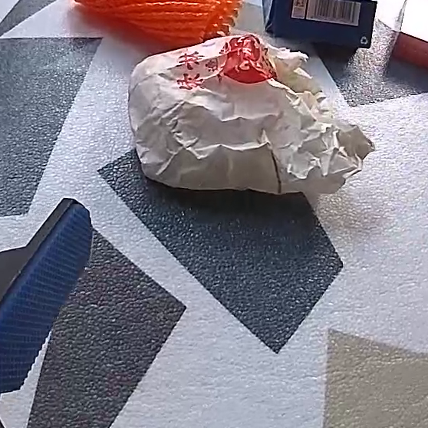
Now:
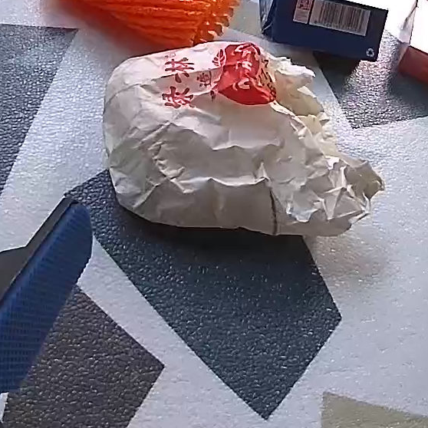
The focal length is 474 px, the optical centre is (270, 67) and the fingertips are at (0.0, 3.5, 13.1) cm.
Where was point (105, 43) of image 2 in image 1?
[126, 47]
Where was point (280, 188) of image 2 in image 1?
[281, 151]
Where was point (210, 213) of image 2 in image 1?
[222, 175]
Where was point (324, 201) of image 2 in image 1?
[319, 160]
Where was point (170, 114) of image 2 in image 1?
[184, 95]
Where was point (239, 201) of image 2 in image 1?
[246, 163]
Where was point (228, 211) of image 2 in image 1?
[237, 172]
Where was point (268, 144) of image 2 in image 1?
[268, 115]
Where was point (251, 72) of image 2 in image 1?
[251, 56]
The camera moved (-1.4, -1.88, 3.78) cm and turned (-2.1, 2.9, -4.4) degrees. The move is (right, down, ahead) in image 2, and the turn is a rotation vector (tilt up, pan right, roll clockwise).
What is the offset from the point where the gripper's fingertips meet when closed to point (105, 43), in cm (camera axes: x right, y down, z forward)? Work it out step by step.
Same point in image 1: (126, 47)
Lens distortion: small
With the camera's turn undone = (126, 47) rotated by (2.1, -2.9, 4.4) degrees = (102, 17)
Parallax in y = 17 − 43 = -26 px
Pixels from centre = 17 − 67 = -50 px
Depth = (focal length × move down − pixels from centre × move ahead) / parallax = (474 × (-1.88) − (-50) × 3.78) / (-26) = (-891.12 − (-189)) / (-26) = -702.12 / (-26) = 27.0 cm
Right of the camera ≈ -9.8 cm
Down from the camera ≈ -1.4 cm
From the fingertips = (right, down, depth) − fingertips = (-9.8, -1.4, 27.0) − (0.0, 3.5, 13.1) = (-9.8, -4.9, 13.9) cm
Between the fingers? no
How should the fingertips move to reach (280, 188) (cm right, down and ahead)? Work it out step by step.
Same point in image 1: (281, 151)
Lens distortion: small
With the camera's turn undone = (281, 151) rotated by (2.1, -2.9, 4.4) degrees = (251, 133)
Parallax in y = 133 − 188 = -55 px
Pixels from centre = 133 − 67 = 66 px
Depth = (focal length × move down − pixels from centre × move ahead) / parallax = (474 × (-1.88) − 66 × 3.78) / (-55) = (-891.12 − 249.48) / (-55) = -1140.6 / (-55) = 20.7 cm
Right of the camera = (x − centre x) × depth / focal length = (280 − 270) × 20.7 / 474 = 0.4 cm
Down from the camera = (y − centre y) × depth / focal length = (188 − 67) × 20.7 / 474 = 5.3 cm
From the fingertips = (right, down, depth) − fingertips = (0.4, 5.3, 20.7) − (0.0, 3.5, 13.1) = (0.4, 1.8, 7.6) cm
Between the fingers? no
